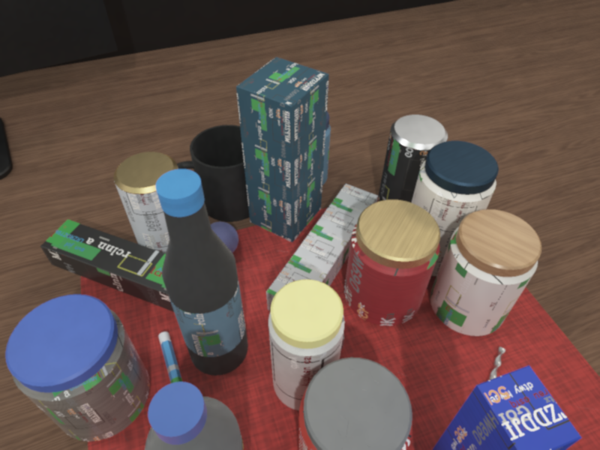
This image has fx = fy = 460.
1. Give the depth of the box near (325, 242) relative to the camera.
about 53.4 centimetres
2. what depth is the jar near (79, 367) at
about 34.5 centimetres
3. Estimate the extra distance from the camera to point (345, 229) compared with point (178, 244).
about 21.1 centimetres
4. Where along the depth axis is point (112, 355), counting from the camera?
about 36.9 centimetres
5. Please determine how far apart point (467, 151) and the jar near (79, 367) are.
about 40.1 centimetres
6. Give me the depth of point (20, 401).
about 44.7 centimetres
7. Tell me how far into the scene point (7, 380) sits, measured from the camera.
about 46.1 centimetres
